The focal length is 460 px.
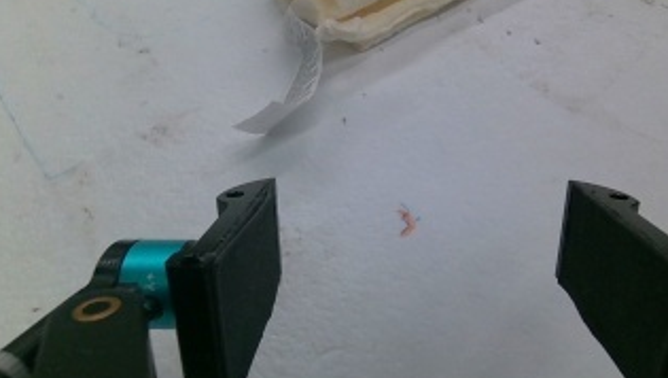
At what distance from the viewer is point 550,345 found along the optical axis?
135mm

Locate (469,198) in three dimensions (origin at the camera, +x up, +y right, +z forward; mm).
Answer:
(-4, 50, 167)

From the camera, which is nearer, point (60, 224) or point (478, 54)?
point (60, 224)

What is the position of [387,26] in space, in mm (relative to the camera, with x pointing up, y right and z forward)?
(76, 25, 214)

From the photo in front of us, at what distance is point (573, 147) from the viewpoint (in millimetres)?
177

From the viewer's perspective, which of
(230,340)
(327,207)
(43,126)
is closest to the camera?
(230,340)

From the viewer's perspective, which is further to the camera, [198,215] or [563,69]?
[563,69]

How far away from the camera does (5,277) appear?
6.38 inches

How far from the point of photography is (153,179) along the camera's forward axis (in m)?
0.181

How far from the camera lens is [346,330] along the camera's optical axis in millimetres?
143

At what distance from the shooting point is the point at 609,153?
17.4 centimetres

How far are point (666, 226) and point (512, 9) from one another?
0.133 m

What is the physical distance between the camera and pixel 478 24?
225 millimetres

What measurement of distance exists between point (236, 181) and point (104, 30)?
0.396ft

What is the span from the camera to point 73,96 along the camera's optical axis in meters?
0.210

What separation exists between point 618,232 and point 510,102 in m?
0.125

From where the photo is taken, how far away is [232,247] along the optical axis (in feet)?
0.257

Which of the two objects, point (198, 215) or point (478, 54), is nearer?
point (198, 215)

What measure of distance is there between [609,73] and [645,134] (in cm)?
3.8

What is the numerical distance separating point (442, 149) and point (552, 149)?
0.044 meters

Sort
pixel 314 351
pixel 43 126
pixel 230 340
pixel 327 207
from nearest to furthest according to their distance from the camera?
pixel 230 340 < pixel 314 351 < pixel 327 207 < pixel 43 126

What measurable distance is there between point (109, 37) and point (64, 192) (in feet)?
0.299

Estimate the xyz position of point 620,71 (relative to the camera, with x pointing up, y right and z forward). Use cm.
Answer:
(5.4, 13.2, 20.0)
